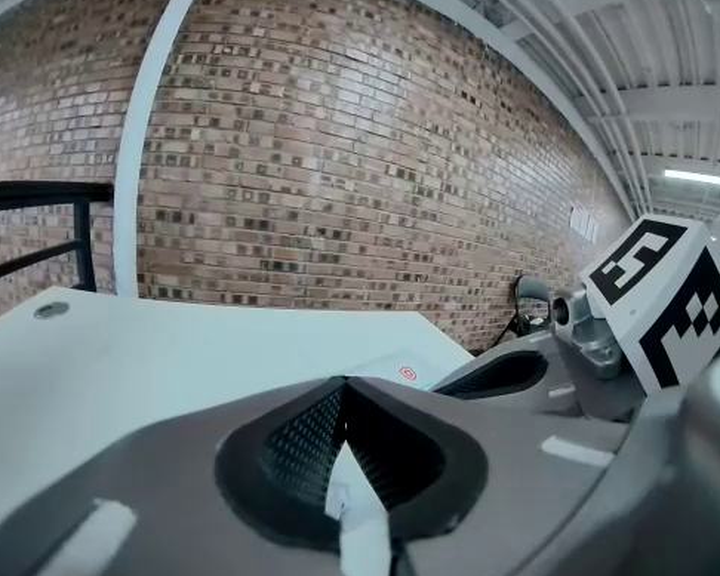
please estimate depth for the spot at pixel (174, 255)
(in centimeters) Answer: 80.5 cm
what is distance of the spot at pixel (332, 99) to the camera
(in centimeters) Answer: 81.1 cm
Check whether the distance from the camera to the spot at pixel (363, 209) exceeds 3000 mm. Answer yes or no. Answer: no
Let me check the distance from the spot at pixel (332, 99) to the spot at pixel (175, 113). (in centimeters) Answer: 69.9 cm
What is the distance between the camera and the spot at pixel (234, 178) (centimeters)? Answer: 79.7 cm
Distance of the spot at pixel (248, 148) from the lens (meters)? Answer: 0.772 m
